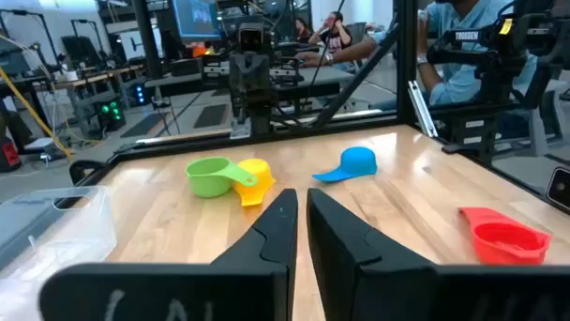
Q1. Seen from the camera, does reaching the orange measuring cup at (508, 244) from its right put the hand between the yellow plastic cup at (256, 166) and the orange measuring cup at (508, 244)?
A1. No

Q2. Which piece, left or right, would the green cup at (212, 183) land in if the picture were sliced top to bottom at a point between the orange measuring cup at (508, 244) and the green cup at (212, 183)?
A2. Left

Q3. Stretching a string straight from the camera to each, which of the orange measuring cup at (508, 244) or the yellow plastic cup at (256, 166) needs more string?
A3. The yellow plastic cup

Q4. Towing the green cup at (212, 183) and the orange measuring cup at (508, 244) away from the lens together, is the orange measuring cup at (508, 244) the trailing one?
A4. Yes

